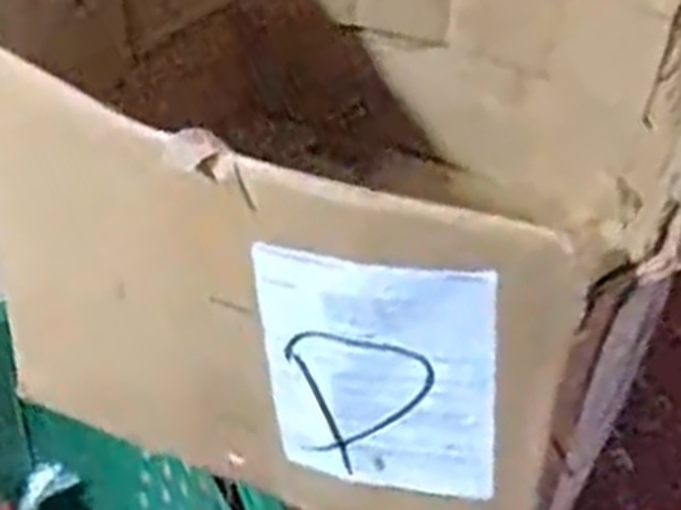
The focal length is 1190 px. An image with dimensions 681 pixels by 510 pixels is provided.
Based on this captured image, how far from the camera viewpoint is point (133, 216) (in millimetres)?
531

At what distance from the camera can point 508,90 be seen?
2.795 ft

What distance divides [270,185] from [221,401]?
170mm

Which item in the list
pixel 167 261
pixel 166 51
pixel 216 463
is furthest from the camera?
pixel 166 51

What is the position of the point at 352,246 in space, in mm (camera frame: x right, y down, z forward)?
(5, -4, 482)

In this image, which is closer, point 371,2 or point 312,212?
point 312,212

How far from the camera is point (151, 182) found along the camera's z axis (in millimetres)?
500

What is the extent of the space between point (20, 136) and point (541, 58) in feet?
1.296

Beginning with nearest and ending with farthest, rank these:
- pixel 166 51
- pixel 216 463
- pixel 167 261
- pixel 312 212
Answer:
1. pixel 312 212
2. pixel 167 261
3. pixel 216 463
4. pixel 166 51

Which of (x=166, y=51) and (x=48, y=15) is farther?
(x=166, y=51)

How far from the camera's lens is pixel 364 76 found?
87.2 centimetres

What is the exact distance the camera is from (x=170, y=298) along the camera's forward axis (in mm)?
555

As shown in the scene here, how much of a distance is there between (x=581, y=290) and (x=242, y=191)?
14.0cm

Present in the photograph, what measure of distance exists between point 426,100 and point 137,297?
1.225 ft

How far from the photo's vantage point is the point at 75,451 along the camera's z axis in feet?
2.779

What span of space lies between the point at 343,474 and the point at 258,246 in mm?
152

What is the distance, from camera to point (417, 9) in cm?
87.2

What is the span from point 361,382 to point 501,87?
1.206 feet

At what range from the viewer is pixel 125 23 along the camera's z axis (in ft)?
2.473

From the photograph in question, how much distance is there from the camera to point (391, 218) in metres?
0.466

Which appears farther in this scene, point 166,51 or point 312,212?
point 166,51

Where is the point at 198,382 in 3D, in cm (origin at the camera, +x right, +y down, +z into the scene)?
(-7.2, 6.4, 60.3)

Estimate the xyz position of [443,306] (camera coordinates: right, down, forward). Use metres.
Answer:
(0.042, 0.021, 0.501)
